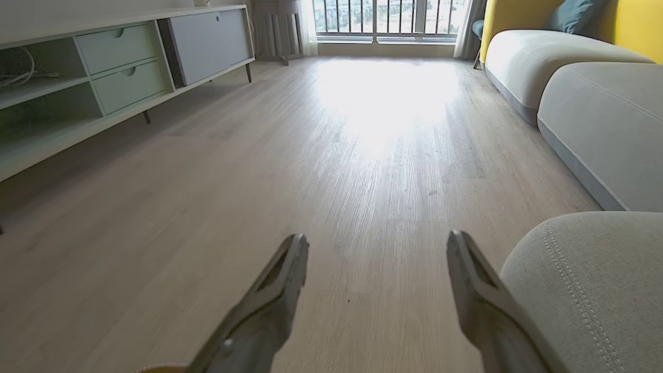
> Between pixel column 13, row 326 and the low TV cabinet located at column 64, row 74, what's the distance? Tell me briefly.
Straight line: 0.94 m.
> How far away from the viewer does the low TV cabinet located at column 64, row 74 sit? Tell me briefly.
1.36 m or so.
> So how much further back is pixel column 302, row 161 than pixel column 639, row 85, then? Tell me briefly.
0.53 m.
> Estimate depth: pixel column 552, row 42. Answer in a sentence.
The depth is 1.66 m.
> Answer this for the image: pixel column 527, row 201 closer to the camera than pixel column 368, row 7?
yes
> Q: distance between pixel column 368, row 7 and pixel column 527, row 201? Tell me briefly.
Around 3.14 m.
